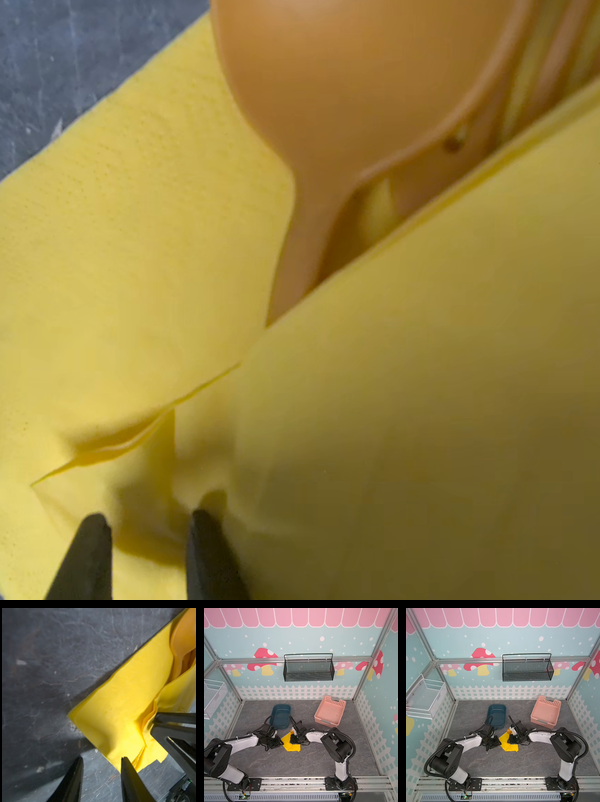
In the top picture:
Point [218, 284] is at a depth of 3.3 inches.
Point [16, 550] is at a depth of 4.4 inches.
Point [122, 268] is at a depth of 3.5 inches.
